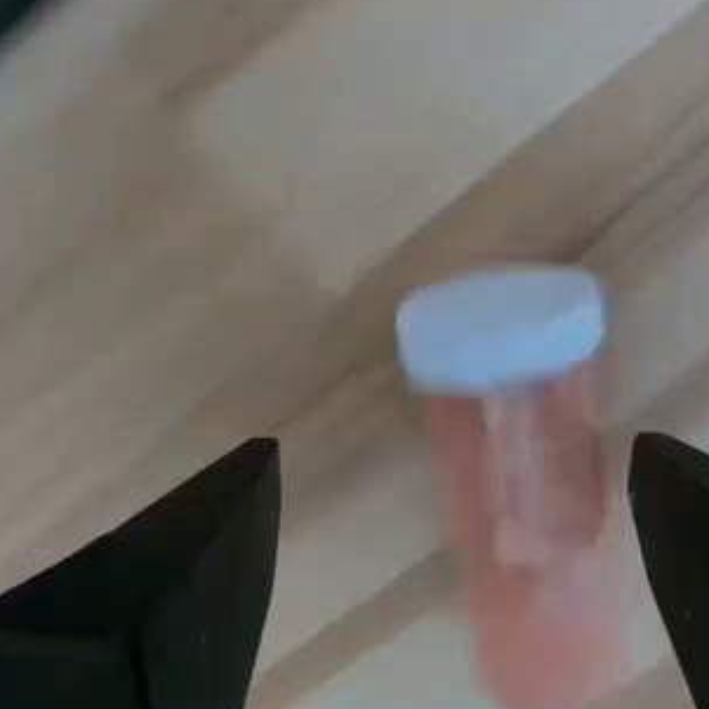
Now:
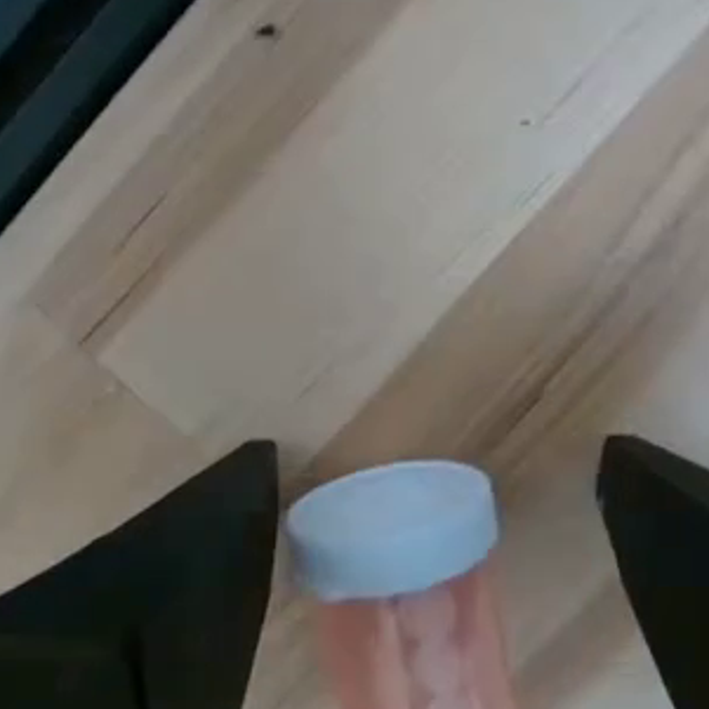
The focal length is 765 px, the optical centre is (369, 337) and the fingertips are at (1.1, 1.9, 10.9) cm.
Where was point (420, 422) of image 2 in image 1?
[515, 215]
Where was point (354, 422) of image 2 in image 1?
[440, 217]
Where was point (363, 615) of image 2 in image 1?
[469, 407]
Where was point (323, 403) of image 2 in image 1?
[416, 196]
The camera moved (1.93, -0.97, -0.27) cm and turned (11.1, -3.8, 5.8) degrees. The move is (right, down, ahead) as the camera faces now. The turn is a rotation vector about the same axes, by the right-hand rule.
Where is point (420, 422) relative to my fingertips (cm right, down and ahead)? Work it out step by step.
Match in image 1: (515, 215)
Lens distortion: small
Corrected for the turn = (515, 215) rotated by (-11.1, 3.8, -5.8) degrees = (560, 347)
Shift in x = 560 − 420 = 140 px
Pixels from centre = 560 − 369 = 191 px
Depth = (focal length × move right − pixels from centre × move ahead) ÷ shift = (765 × 1.93 − 191 × (-0.27)) ÷ 140 = (1476.45 − (-51.57)) ÷ 140 = 1528.02 ÷ 140 = 10.9 cm
Right of the camera = (x − centre x) × depth ÷ focal length = (420 − 369) × 10.9 ÷ 765 = 0.7 cm
Down from the camera = (y − centre y) × depth ÷ focal length = (422 − 337) × 10.9 ÷ 765 = 1.2 cm
Offset = (right, down, depth) − fingertips = (0.7, 1.2, 10.9) − (1.1, 1.9, 10.9) = (-0.4, -0.7, 0.0) cm
Between the fingers? yes
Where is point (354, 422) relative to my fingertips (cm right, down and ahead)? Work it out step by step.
Match in image 1: (440, 217)
Lens distortion: small
Corrected for the turn = (440, 217) rotated by (-11.1, 3.8, -5.8) degrees = (485, 357)
Shift in x = 485 − 354 = 131 px
Pixels from centre = 485 − 369 = 116 px
Depth = (focal length × move right − pixels from centre × move ahead) ÷ shift = (765 × 1.93 − 116 × (-0.27)) ÷ 131 = (1476.45 − (-31.32)) ÷ 131 = 1507.77 ÷ 131 = 11.5 cm
Right of the camera = (x − centre x) × depth ÷ focal length = (354 − 369) × 11.5 ÷ 765 = -0.2 cm
Down from the camera = (y − centre y) × depth ÷ focal length = (422 − 337) × 11.5 ÷ 765 = 1.3 cm
Offset = (right, down, depth) − fingertips = (-0.2, 1.3, 11.5) − (1.1, 1.9, 10.9) = (-1.3, -0.6, 0.6) cm
Between the fingers? maybe
